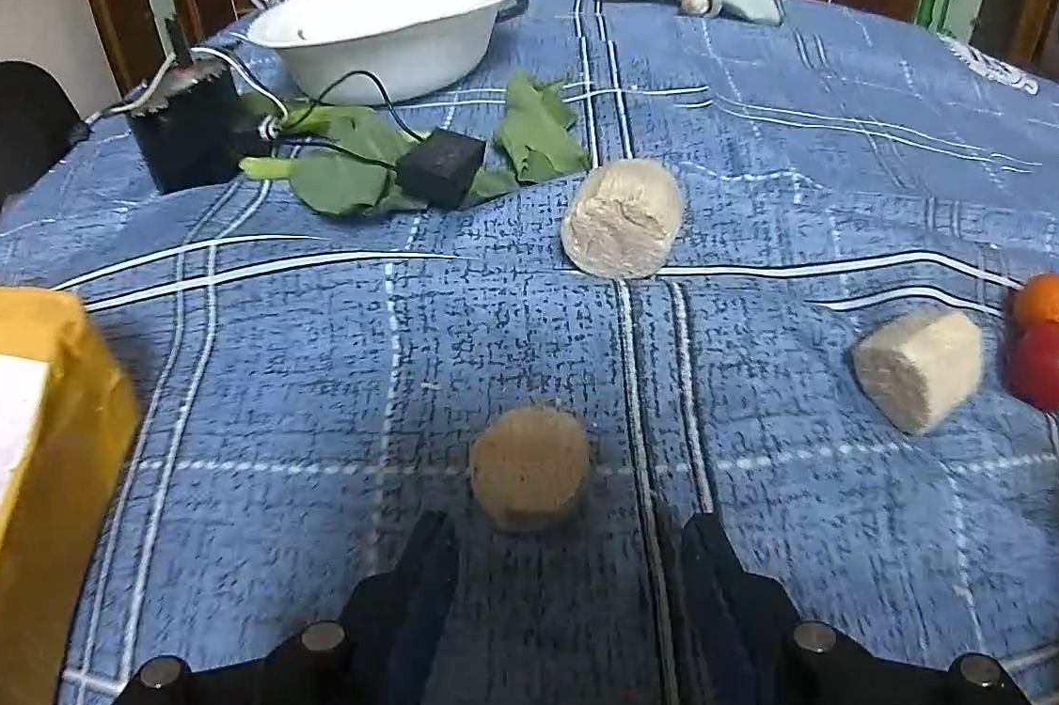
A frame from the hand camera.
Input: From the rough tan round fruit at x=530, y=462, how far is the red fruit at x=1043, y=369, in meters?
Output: 0.173 m
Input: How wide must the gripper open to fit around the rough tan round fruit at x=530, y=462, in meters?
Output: 0.028 m
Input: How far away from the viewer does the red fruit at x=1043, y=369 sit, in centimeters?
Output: 15.0 cm
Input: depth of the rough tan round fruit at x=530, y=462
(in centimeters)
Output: 13.3 cm
